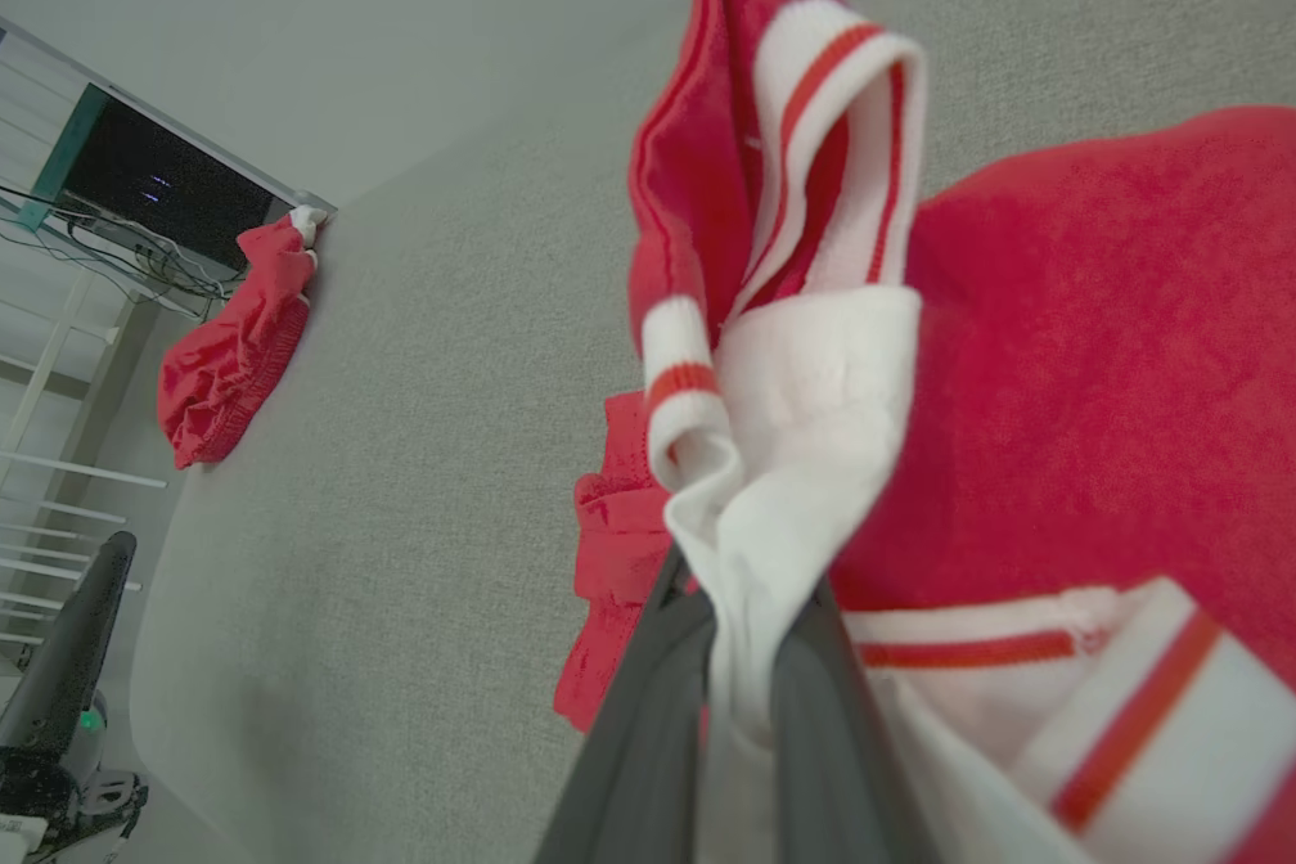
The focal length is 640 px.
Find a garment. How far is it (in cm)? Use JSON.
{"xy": [229, 358], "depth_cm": 46.2}
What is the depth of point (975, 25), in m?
0.220
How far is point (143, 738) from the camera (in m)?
0.397
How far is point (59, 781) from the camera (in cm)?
23.8
